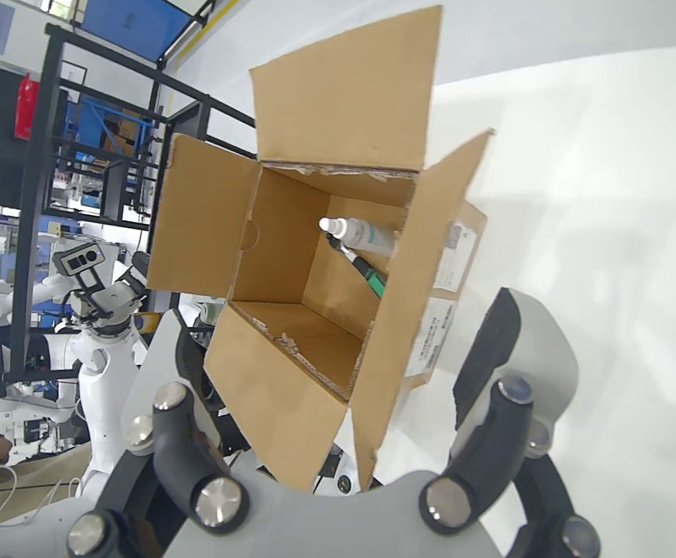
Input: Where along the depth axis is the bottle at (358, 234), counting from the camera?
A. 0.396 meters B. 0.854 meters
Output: A. 0.396 meters
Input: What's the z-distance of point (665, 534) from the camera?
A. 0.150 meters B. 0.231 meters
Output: B. 0.231 meters
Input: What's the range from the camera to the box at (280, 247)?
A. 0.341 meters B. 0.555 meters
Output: B. 0.555 meters
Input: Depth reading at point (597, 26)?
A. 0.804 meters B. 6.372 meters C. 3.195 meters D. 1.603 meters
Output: A. 0.804 meters
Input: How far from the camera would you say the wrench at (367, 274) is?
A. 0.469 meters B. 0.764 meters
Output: A. 0.469 meters
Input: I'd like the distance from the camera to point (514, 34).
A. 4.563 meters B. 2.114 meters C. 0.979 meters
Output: C. 0.979 meters
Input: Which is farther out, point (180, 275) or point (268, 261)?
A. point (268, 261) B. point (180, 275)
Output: A. point (268, 261)
